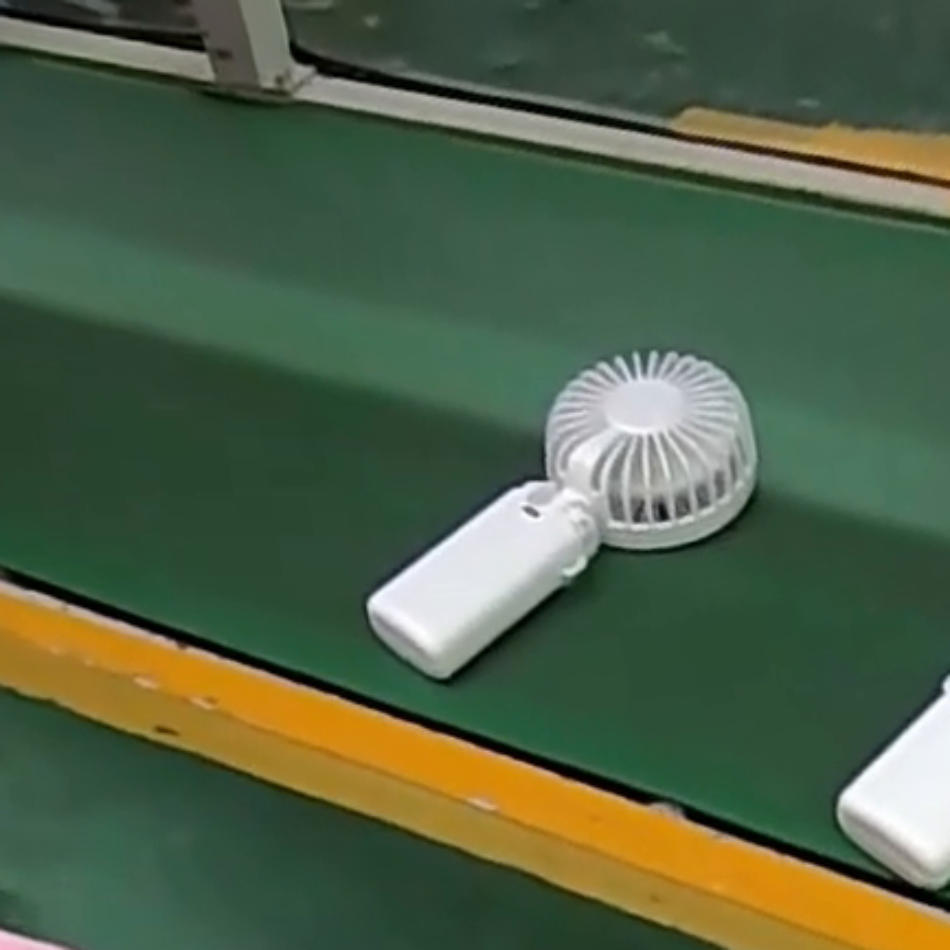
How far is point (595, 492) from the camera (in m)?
0.578
